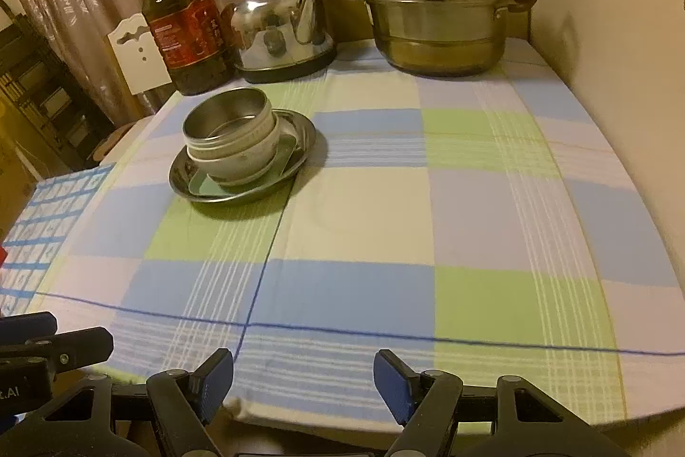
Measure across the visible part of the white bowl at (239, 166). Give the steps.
Actual span ≈ 10.9 cm
Opposite edges: (199, 168), (279, 139)
Span in pixels = √((279 - 199)² + (168 - 139)²) = 85 px
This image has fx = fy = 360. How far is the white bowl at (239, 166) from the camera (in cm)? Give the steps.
Depth = focal length × actual span / span in pixels = 360 × 10.9 / 85 = 46.2 cm
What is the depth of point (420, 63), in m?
0.516
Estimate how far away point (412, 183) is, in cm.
39.1
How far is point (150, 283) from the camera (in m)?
0.404
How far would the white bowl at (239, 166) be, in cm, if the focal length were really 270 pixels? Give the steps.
Depth = focal length × actual span / span in pixels = 270 × 10.9 / 85 = 34.6 cm
